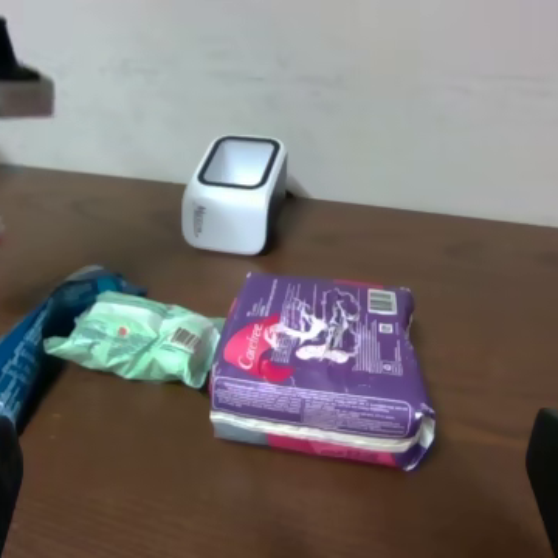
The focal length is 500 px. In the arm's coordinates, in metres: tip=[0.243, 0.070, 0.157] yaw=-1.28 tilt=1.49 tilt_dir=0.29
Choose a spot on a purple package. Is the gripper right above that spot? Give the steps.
Purple package: pixel (318, 365)
Going straight down, the gripper lands: below the picture
Offset right in the picture ≈ 0.025 m
Offset up in the picture ≈ 0.157 m
Picture right, in the arm's axes = (cos(yaw), sin(yaw)) = (cos(-1.28), sin(-1.28)) = (0.287, -0.958)
Picture up, in the arm's axes = (-sin(yaw), cos(yaw)) = (0.958, 0.287)
Move = offset right × picture right + offset up × picture up = 0.025 × (0.287, -0.958) + 0.157 × (0.958, 0.287) = (0.158, 0.021) m
New position = tip + move = (0.243, 0.070) + (0.158, 0.021) = (0.401, 0.091) m
Length of the move = √(0.158² + 0.021²) = 0.159 m
Lined up (within 0.02 m)? 0.159 ≥ 0.02, so no
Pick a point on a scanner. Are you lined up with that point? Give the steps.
Scanner: pixel (233, 192)
Going straight down, the gripper lands: below the picture
Offset right in the picture ≈ -0.038 m
Offset up in the picture ≈ 0.390 m
Picture right, in the arm's axes = (cos(yaw), sin(yaw)) = (cos(-1.28), sin(-1.28)) = (0.287, -0.958)
Picture up, in the arm's axes = (-sin(yaw), cos(yaw)) = (0.958, 0.287)
Move = offset right × picture right + offset up × picture up = -0.038 × (0.287, -0.958) + 0.390 × (0.958, 0.287) = (0.363, 0.148) m
New position = tip + move = (0.243, 0.070) + (0.363, 0.148) = (0.606, 0.218) m
Length of the move = √(0.363² + 0.148²) = 0.392 m
Lined up (within 0.02 m)? 0.392 ≥ 0.02, so no
